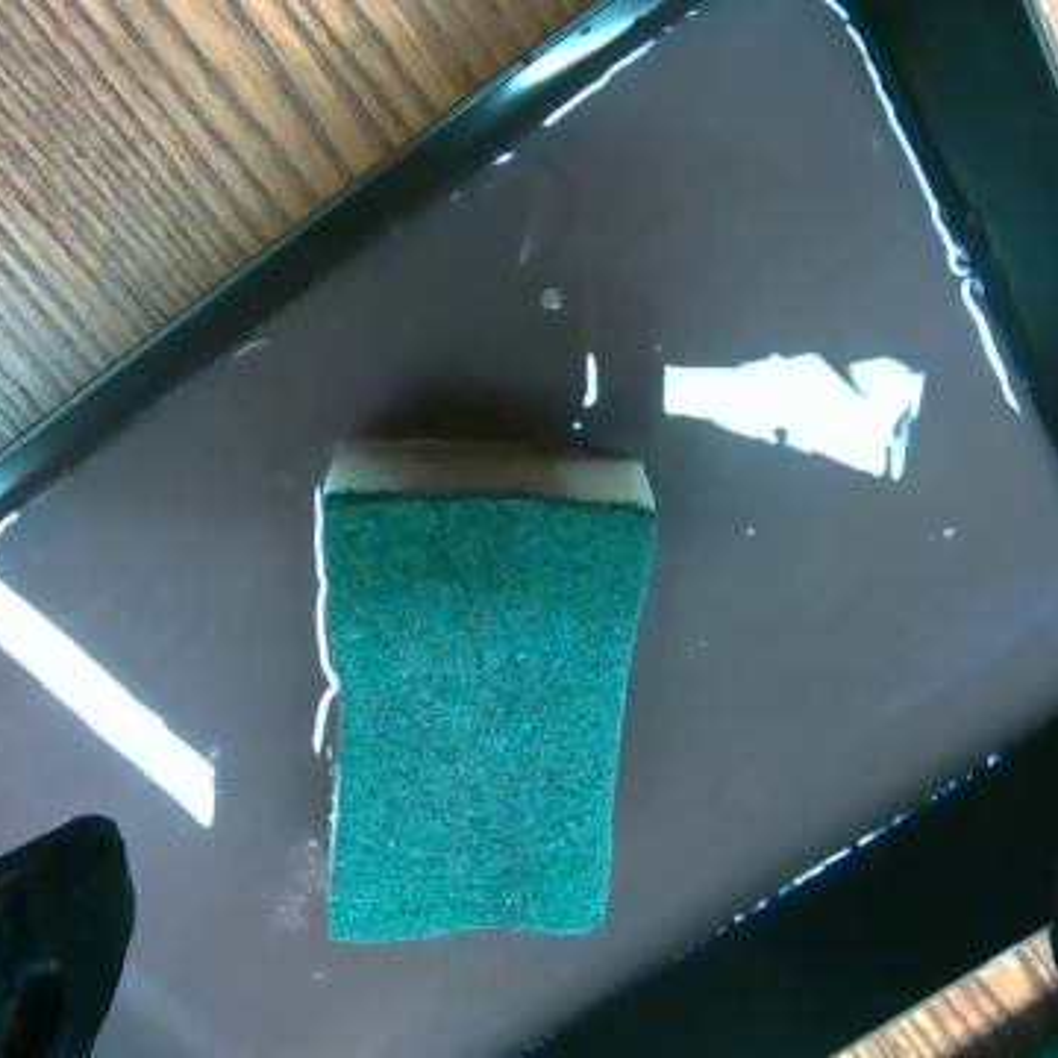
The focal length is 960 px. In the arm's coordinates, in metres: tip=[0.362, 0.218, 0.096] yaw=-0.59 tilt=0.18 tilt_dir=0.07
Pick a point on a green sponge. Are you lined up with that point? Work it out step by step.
Green sponge: at (480, 706)
Going straight down, the gripper lands at: (529, 599)
Offset right in the picture ~ -0.008 m
Offset up in the picture ~ -0.019 m
Picture right, in the arm's axes = (cos(yaw), sin(yaw)) = (cos(-0.59), sin(-0.59)) = (0.831, -0.556)
Picture up, in the arm's axes = (-sin(yaw), cos(yaw)) = (0.556, 0.831)
Move = offset right * picture right + offset up * picture up = -0.008 * (0.831, -0.556) + (-0.019) * (0.556, 0.831) = (-0.017, -0.011) m
New position = tip + move = (0.362, 0.218) + (-0.017, -0.011) = (0.345, 0.207) m
Length of the move = sqrt((-0.017)**2 + (-0.011)**2) = 0.02025 m
Lined up (within 0.02 m)? 0.02025 >= 0.02, so no
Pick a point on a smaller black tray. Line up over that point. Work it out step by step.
Smaller black tray: at (1033, 442)
Going straight down, the gripper lands at: (529, 599)
Offset right in the picture ~ 0.105 m
Offset up in the picture ~ 0.017 m
Picture right, in the arm's axes = (cos(yaw), sin(yaw)) = (cos(-0.59), sin(-0.59)) = (0.831, -0.556)
Picture up, in the arm's axes = (-sin(yaw), cos(yaw)) = (0.556, 0.831)
Move = offset right * picture right + offset up * picture up = 0.105 * (0.831, -0.556) + 0.017 * (0.556, 0.831) = (0.097, -0.044) m
New position = tip + move = (0.362, 0.218) + (0.097, -0.044) = (0.459, 0.174) m
Length of the move = sqrt(0.097**2 + (-0.044)**2) = 0.107 m
Already lined up (within 0.02 m)? 0.107 >= 0.02, so no
